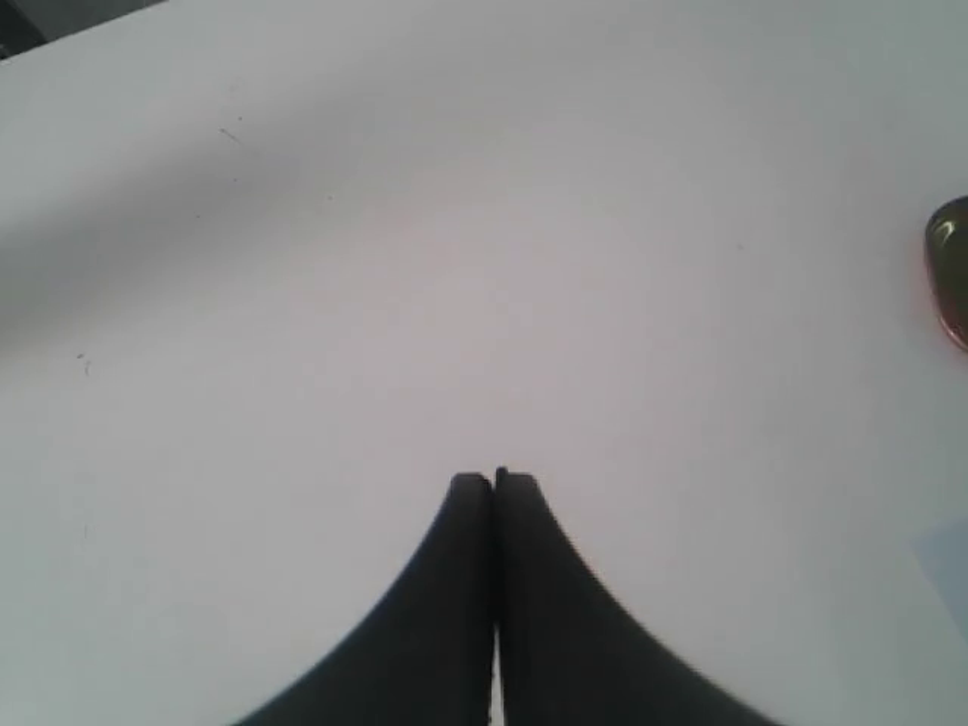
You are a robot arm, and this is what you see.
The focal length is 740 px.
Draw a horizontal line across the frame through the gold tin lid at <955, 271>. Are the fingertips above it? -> No.
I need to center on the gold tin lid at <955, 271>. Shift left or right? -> I'd say right.
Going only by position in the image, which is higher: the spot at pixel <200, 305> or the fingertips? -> In the image, the spot at pixel <200, 305> appears higher than the fingertips.
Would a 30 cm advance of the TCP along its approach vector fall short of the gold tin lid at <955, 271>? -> No.
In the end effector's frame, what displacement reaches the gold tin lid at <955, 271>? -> It's 21.3 cm right, 2.3 cm down and 22.8 cm forward.
